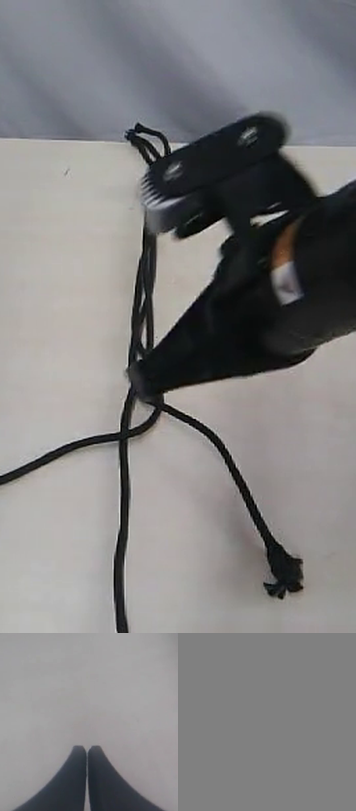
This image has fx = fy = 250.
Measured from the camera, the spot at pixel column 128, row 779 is 0.324 metres away.
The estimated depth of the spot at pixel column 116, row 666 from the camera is 0.397 metres.
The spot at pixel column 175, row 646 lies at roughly 0.399 metres from the camera.
